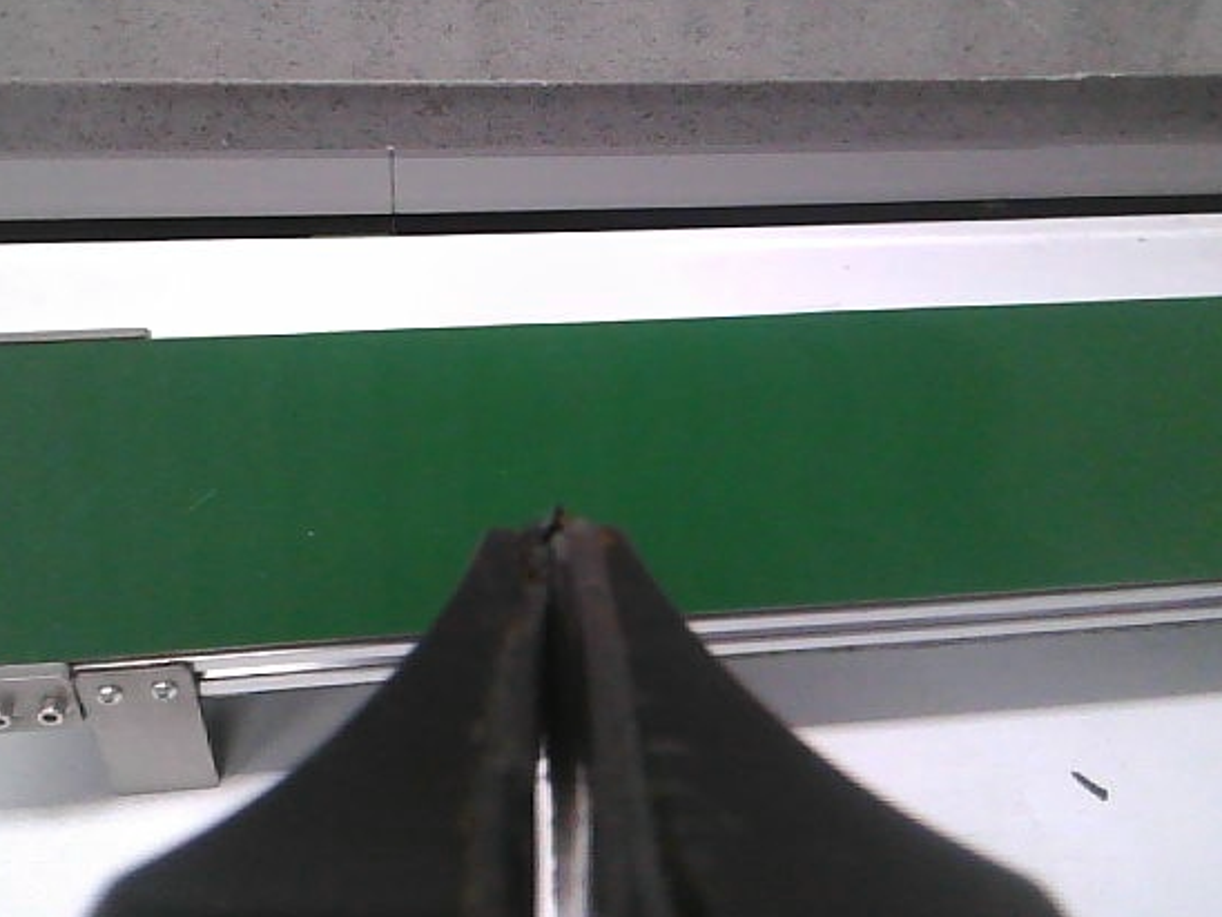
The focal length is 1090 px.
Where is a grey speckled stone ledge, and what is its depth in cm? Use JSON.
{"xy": [895, 114], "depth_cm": 59.8}
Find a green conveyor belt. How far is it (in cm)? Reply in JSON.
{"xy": [97, 500], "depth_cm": 37.2}
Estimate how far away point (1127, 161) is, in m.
0.652
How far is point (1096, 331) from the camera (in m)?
0.468
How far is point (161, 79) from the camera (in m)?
0.540
